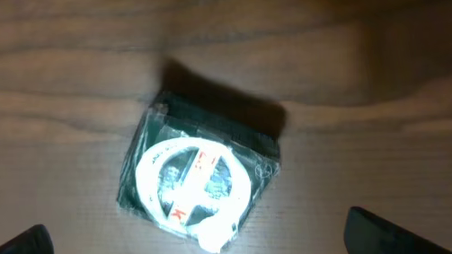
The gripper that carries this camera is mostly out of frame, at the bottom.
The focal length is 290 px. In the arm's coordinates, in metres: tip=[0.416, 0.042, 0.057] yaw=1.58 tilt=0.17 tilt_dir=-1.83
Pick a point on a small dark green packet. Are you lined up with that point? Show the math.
Small dark green packet: pixel (200, 169)
Spot straight below the gripper: (204, 176)
Gap right in the picture ≈ -0.002 m
Gap up in the picture ≈ 0.003 m
Picture right, in the arm's axes = (cos(yaw), sin(yaw)) = (cos(1.58), sin(1.58)) = (-0.009, 1.000)
Picture up, in the arm's axes = (-sin(yaw), cos(yaw)) = (-1.000, -0.009)
Move = gap right × picture right + gap up × picture up = -0.002 × (-0.009, 1.000) + 0.003 × (-1.000, -0.009) = (-0.003, -0.002) m
New position = tip + move = (0.416, 0.042) + (-0.003, -0.002) = (0.413, 0.040) m
Distance to move = √((-0.003)² + (-0.002)²) = 0.004 m
Lined up (within 0.02 m)? 0.004 < 0.02, so yes
